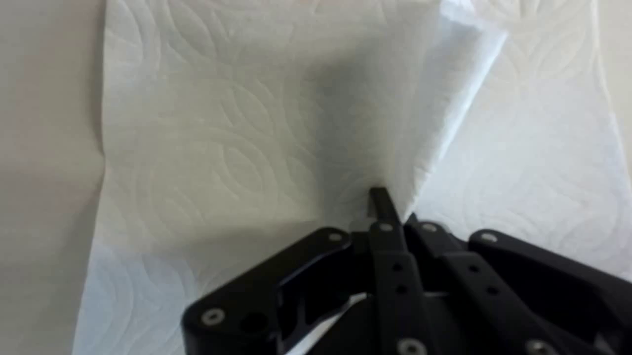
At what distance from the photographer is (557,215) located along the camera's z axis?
0.18m

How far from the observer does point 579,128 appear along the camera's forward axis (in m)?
0.17

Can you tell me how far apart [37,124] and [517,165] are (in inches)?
8.26

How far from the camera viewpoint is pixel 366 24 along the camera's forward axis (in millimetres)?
150

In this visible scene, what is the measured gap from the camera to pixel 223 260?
17.2cm

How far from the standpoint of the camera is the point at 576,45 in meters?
0.16

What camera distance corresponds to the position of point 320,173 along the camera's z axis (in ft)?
0.55

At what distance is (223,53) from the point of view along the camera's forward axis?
14.7 cm

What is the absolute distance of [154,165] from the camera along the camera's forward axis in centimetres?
15.7

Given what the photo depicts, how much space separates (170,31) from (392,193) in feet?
0.37

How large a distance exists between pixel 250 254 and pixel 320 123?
71 millimetres

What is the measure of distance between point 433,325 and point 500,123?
0.12m

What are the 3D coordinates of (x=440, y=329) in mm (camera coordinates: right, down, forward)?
(28, 35, 84)

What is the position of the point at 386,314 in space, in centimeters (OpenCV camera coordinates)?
(1.5, 2.9, 7.8)

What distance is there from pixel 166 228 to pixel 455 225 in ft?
0.45

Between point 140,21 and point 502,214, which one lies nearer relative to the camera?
point 140,21

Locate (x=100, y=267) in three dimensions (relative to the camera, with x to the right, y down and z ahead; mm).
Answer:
(-99, 41, 165)

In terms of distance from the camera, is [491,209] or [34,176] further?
[491,209]

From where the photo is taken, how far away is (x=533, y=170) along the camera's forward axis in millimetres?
176

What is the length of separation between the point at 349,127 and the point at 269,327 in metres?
0.10
